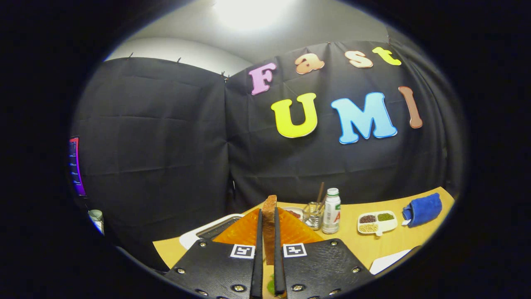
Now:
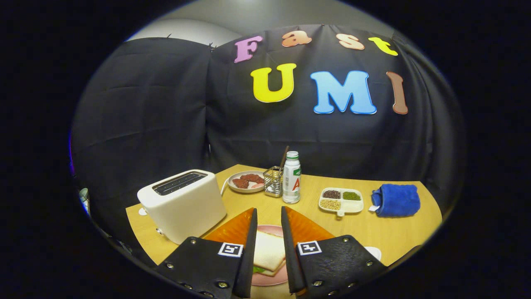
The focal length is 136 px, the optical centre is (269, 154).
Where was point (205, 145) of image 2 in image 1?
[229, 182]
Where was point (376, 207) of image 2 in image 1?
[408, 220]
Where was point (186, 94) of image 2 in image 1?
[207, 129]
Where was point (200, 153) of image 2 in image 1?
[225, 189]
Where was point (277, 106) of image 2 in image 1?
[302, 140]
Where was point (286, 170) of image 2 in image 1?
[328, 206]
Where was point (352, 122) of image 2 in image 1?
[377, 147]
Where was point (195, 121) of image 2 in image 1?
[218, 157]
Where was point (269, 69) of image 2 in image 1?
[290, 101]
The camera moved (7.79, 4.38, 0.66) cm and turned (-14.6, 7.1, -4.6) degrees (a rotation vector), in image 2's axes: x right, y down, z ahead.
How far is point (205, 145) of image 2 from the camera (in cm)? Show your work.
In image 1: (229, 182)
Lens distortion: small
Corrected for the turn = (229, 182) rotated by (14.6, -7.1, 4.6) degrees = (210, 143)
Parallax in x = 210 − 205 = 5 px, too small to triangulate
Depth by eye ≈ 117.8 cm
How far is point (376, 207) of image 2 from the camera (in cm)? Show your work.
In image 1: (408, 220)
Lens distortion: too large to triangulate
Depth by eye ≈ 32.2 cm
